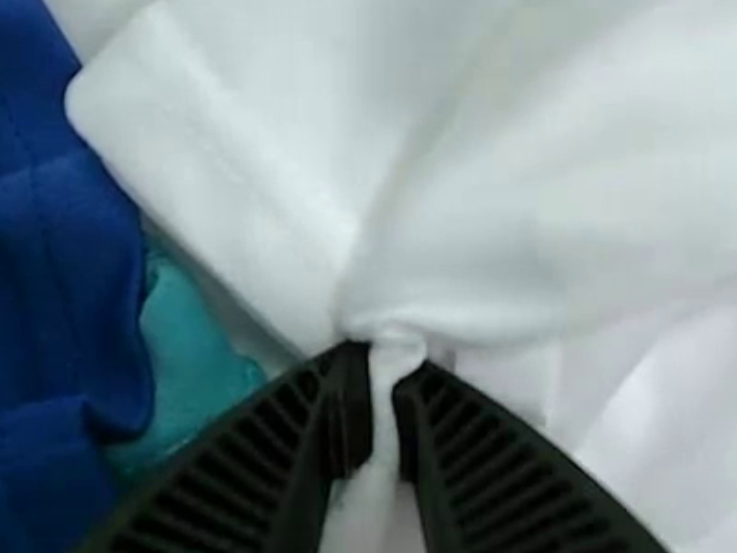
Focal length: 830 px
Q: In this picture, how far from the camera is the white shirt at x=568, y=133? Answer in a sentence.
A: I'd say 4.4 in.
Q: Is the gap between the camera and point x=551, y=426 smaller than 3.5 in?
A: No.
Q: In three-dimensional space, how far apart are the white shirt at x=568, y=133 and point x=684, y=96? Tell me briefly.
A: Around 0.6 in, point to point.
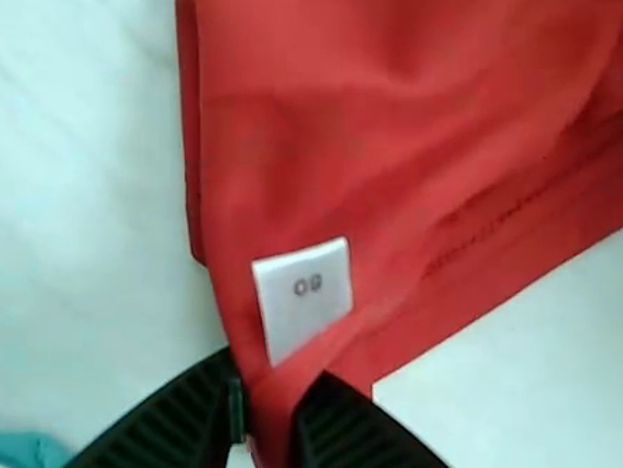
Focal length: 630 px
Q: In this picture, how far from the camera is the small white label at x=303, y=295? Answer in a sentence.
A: I'd say 5.0 in.
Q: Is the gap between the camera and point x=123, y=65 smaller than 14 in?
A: Yes.
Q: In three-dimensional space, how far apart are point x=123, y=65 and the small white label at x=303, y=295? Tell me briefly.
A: Around 2.8 in, point to point.
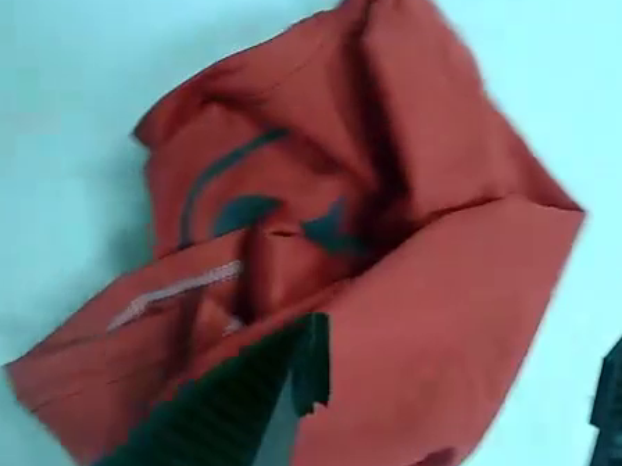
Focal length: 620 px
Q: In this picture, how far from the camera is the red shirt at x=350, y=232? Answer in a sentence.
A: I'd say 9.9 in.
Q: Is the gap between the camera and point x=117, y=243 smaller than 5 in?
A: No.
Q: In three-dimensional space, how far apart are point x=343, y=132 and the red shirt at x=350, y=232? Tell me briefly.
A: Around 1.6 in, point to point.
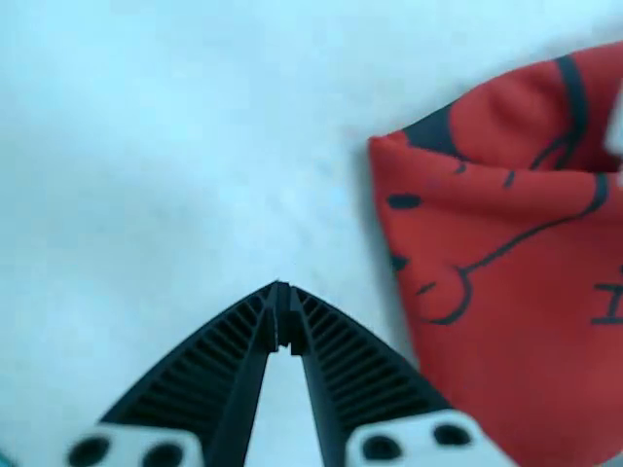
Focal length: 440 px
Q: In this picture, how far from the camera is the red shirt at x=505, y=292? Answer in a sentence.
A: I'd say 6.5 in.
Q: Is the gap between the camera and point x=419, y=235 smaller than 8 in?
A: Yes.
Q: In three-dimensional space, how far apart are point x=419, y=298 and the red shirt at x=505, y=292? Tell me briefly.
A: Around 1.3 in, point to point.
